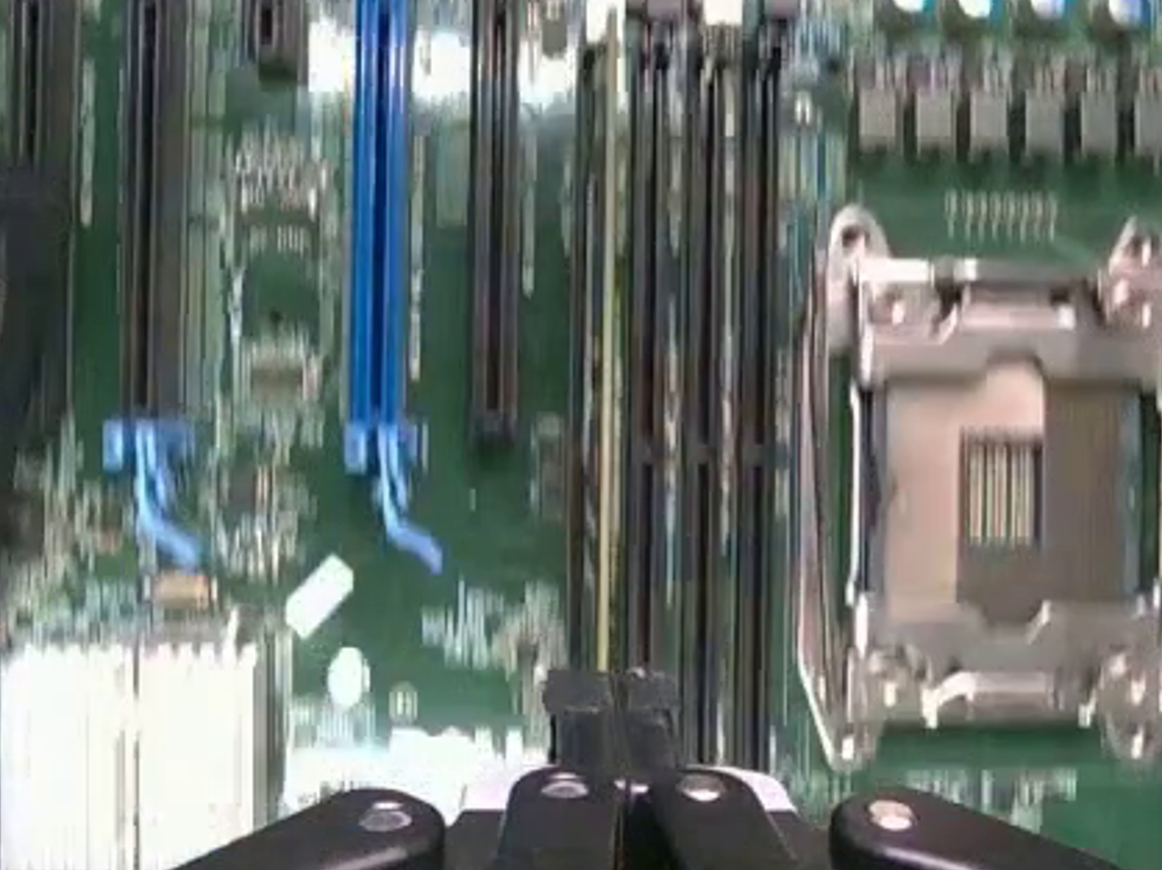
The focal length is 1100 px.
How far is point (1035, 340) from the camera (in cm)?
20.1
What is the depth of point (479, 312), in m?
0.20
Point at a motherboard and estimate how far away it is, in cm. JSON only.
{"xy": [401, 220], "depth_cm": 20.1}
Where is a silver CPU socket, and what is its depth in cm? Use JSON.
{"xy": [993, 407], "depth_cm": 20.3}
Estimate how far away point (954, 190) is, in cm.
20.6
